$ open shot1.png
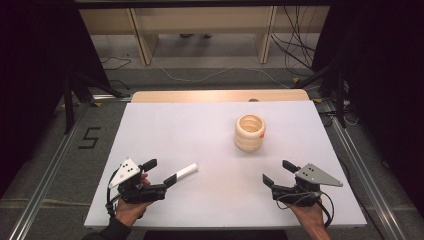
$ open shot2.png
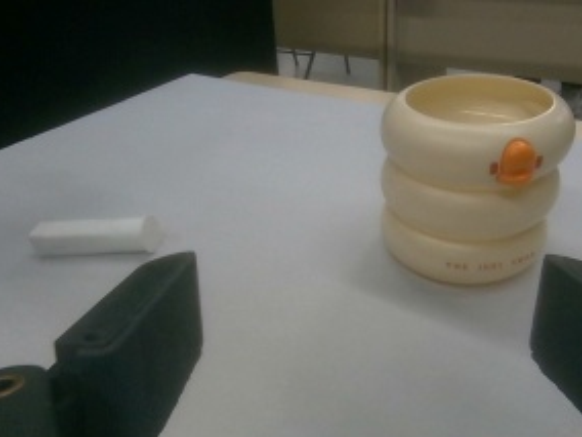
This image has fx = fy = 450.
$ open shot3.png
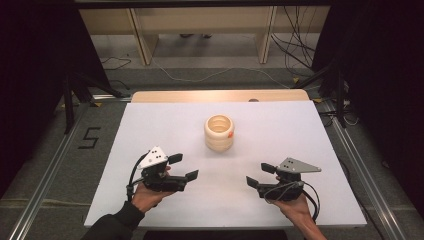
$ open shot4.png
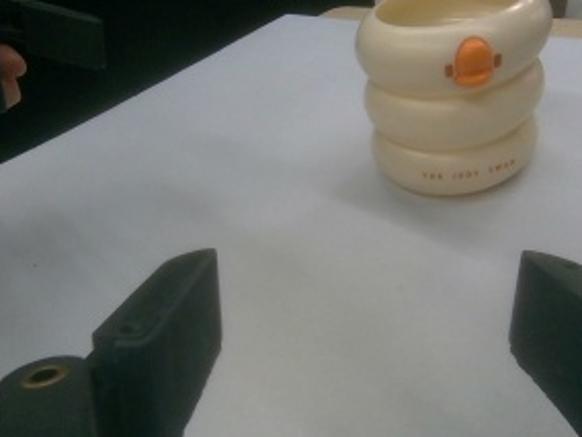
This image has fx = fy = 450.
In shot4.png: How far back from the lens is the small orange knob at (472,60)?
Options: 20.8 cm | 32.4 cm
20.8 cm
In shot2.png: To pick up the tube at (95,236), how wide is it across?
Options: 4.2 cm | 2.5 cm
2.5 cm
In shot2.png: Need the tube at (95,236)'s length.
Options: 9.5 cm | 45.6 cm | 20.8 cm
9.5 cm
